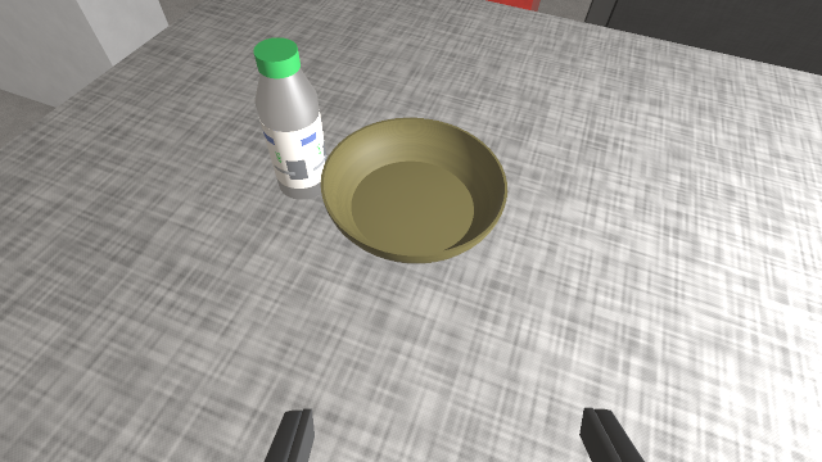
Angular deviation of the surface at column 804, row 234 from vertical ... 90°
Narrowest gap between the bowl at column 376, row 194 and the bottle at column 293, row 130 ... 6 mm
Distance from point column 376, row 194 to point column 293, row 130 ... 95 mm
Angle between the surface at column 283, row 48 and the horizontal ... 0°
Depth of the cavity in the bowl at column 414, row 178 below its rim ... 34 mm
